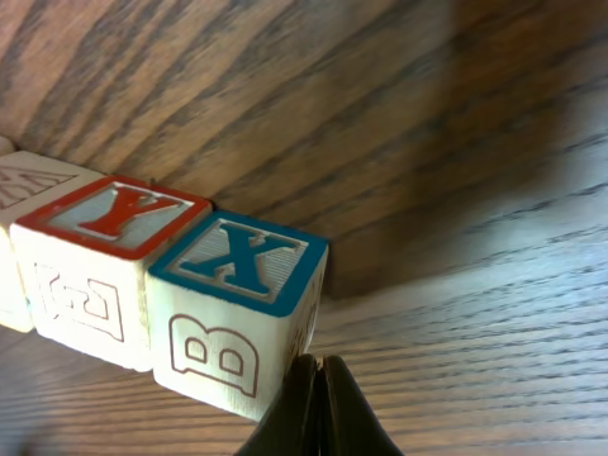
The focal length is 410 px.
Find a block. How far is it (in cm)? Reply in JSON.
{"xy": [234, 280], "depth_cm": 7.9}
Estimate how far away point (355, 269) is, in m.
0.10
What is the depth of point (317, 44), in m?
0.07
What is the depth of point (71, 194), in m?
0.09
